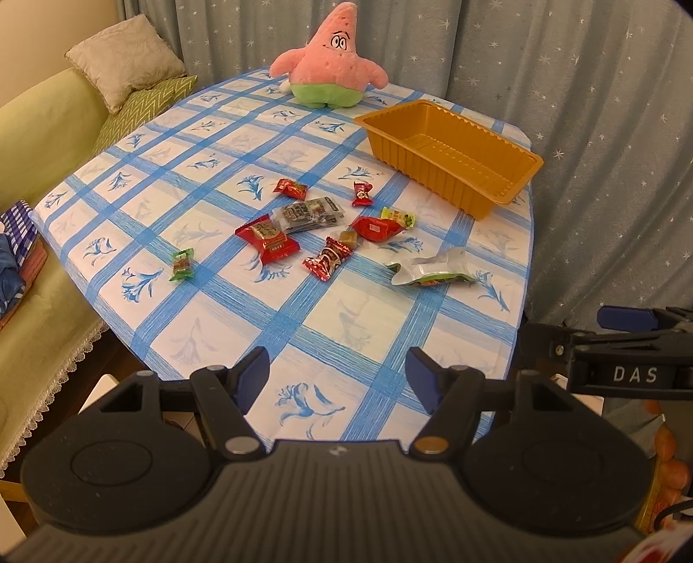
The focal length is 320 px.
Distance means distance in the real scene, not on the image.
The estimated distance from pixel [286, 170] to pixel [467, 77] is 27 inches.
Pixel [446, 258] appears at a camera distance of 14 inches.
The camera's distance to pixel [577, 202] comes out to 32 inches.
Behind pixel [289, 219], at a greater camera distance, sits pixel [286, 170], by 4 inches.
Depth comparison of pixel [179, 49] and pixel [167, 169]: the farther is pixel [179, 49].
